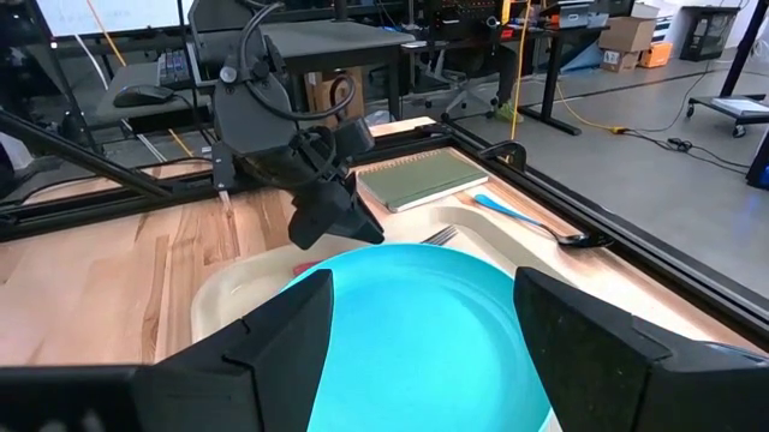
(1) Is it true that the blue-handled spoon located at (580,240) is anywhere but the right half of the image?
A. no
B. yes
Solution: A. no
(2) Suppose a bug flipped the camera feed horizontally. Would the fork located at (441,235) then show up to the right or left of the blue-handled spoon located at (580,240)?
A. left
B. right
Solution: B. right
